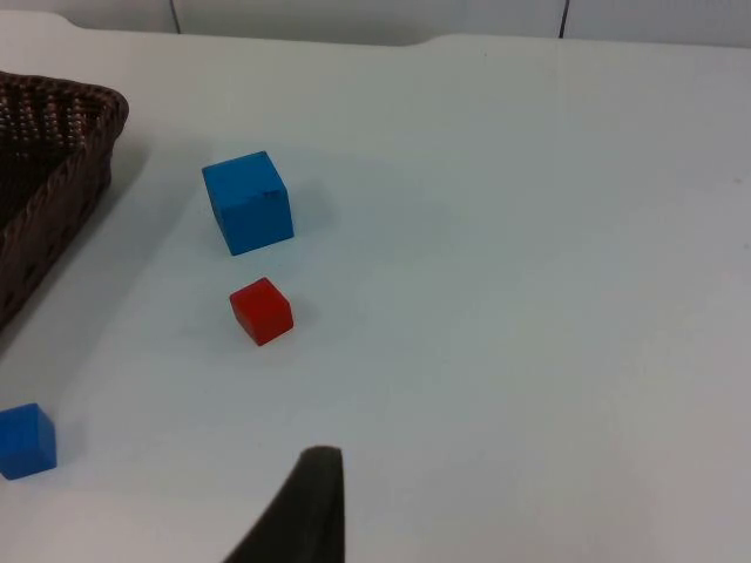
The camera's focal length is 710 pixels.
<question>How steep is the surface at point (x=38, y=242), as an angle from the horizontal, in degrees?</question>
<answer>about 66°</answer>
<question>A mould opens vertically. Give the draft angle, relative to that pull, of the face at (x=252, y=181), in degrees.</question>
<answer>about 89°</answer>
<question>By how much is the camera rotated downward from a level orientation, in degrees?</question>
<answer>about 48°</answer>
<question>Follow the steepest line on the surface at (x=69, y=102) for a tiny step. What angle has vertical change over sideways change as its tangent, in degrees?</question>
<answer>about 78°</answer>
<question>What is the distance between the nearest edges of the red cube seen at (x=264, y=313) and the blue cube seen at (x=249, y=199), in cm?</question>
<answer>about 5.5 centimeters</answer>
